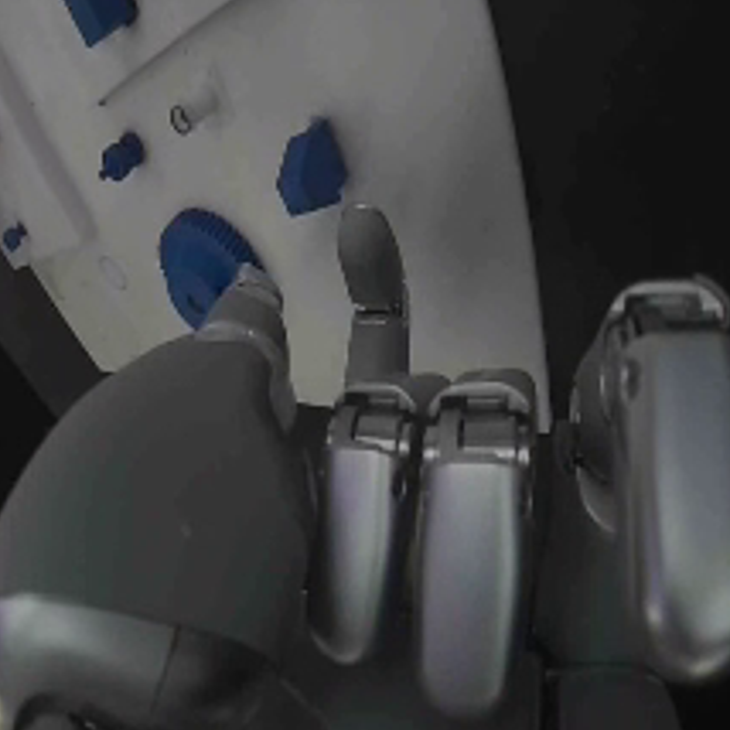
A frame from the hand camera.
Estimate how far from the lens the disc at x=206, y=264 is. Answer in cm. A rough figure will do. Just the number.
19

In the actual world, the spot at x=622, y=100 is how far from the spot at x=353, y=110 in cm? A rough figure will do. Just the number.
8

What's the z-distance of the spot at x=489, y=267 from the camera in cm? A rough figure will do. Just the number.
15

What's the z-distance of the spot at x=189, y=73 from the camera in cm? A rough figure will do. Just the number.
15

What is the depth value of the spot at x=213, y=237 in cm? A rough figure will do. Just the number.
18

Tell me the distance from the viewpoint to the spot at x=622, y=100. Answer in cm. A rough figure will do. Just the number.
11

